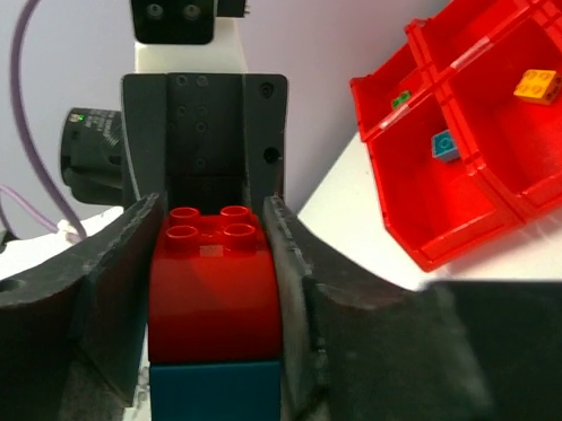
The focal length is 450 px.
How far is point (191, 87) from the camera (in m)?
0.216
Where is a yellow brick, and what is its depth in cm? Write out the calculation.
Position in the image: (539, 86)
Endpoints: (532, 102), (546, 70)
Size in pixels = √((546 − 532)² + (102 − 70)²) = 35 px
Physical size ≈ 3.6 cm
Distance from the camera = focal length × physical size / size in pixels = 450 × 3.6 / 35 = 46.3 cm
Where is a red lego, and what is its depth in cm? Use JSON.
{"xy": [213, 281], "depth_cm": 10.3}
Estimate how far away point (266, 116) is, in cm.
20.4
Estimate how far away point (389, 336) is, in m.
0.042
